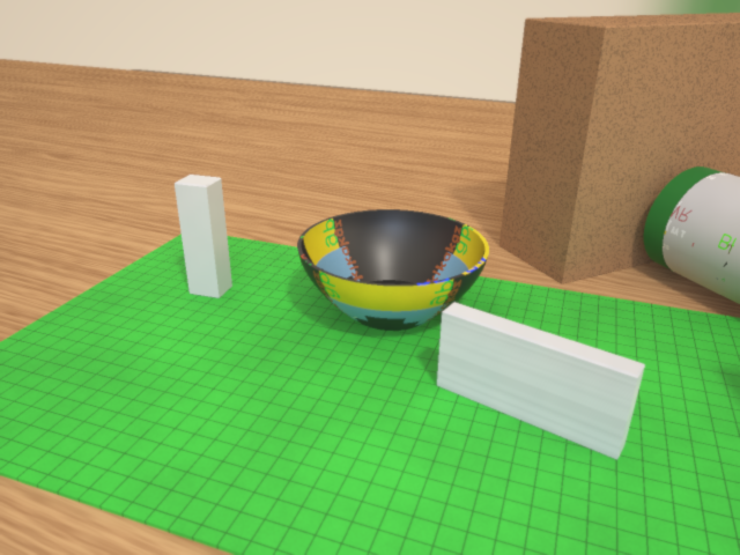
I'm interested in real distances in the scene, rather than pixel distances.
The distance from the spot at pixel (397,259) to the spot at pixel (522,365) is 137 mm.
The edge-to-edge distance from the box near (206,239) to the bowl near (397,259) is 47 mm.
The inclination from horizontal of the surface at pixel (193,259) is 90 degrees.
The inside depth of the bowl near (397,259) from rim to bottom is 36 mm.
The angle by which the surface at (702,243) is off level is 84 degrees.
